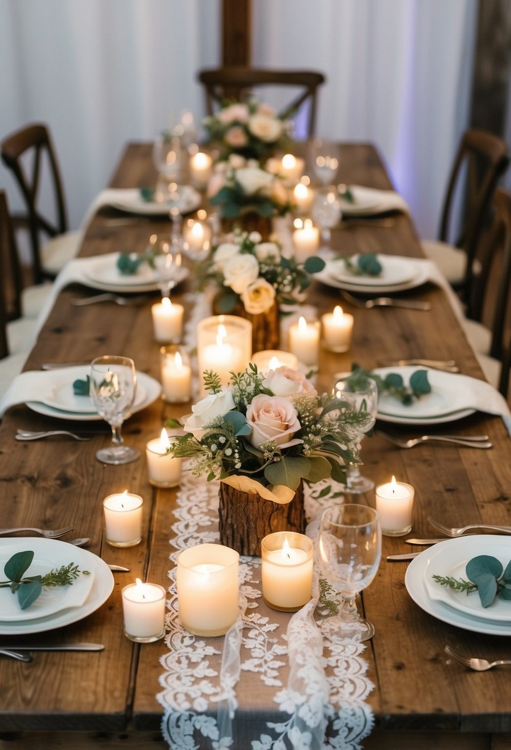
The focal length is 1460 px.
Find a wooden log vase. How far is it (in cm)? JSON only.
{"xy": [256, 518], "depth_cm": 212.6}
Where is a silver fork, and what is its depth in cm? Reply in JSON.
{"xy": [437, 438], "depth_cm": 247.7}
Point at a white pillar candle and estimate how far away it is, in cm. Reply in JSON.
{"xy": [208, 589], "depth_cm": 195.6}
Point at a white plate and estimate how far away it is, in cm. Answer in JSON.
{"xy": [80, 416], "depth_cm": 250.5}
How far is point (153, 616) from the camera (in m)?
1.95
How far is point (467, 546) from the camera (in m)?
2.12
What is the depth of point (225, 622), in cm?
197.8
